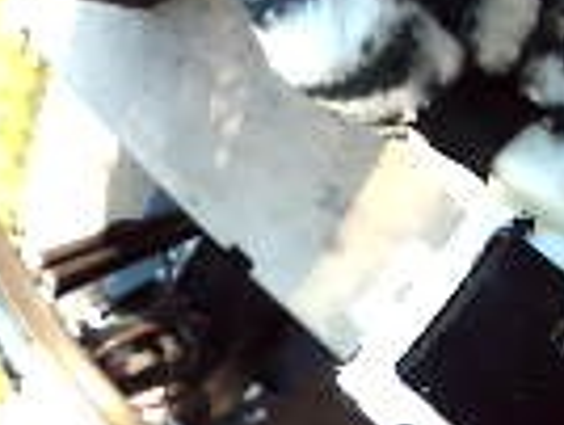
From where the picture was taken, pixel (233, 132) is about 349 mm away.
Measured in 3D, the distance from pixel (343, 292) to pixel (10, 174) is 2091 mm.
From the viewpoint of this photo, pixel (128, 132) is 412 mm away.
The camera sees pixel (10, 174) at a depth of 1541 mm.
